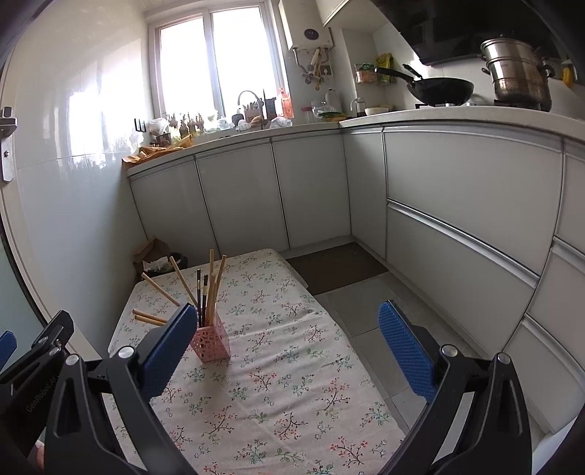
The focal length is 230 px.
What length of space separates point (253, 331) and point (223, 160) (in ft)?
2.819

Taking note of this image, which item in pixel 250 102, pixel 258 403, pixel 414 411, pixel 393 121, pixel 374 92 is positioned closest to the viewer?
pixel 258 403

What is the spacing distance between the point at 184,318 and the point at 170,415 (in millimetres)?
380

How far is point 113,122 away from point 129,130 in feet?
0.688

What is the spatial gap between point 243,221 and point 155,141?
98.4 centimetres

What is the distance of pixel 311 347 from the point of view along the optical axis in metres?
0.418

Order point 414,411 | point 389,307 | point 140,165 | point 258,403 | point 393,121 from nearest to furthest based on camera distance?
point 389,307 < point 258,403 < point 414,411 < point 393,121 < point 140,165

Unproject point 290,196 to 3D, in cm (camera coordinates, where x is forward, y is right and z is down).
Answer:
(119.0, 1.0, -24.6)

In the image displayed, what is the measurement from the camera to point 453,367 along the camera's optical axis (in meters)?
0.054

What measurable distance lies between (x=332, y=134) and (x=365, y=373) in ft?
3.684

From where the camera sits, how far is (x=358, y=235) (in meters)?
1.274

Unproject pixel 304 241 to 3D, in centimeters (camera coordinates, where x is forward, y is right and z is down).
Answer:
(131.9, 9.5, -0.4)

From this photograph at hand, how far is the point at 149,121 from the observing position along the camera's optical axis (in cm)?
125.8

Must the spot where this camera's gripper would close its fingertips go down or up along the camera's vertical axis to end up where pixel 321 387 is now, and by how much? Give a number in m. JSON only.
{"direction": "down", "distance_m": 0.215}

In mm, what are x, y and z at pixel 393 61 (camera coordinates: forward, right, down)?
(1019, 705, -1208)

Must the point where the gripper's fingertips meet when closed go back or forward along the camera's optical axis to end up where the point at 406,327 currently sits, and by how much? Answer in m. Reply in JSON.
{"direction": "back", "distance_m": 0.045}

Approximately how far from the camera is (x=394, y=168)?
2.587ft

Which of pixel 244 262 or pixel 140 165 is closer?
pixel 244 262

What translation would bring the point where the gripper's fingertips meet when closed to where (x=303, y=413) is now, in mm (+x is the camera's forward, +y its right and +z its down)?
(158, 23, 239)

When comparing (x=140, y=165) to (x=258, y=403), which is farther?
(x=140, y=165)

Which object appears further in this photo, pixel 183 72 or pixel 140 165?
pixel 183 72

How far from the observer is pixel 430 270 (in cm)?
72.0

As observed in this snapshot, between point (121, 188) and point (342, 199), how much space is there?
1.203m

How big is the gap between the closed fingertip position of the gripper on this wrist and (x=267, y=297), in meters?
0.484

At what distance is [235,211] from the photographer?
3.776 ft

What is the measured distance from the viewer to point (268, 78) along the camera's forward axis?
1.437 metres

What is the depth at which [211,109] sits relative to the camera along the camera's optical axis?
144.1cm
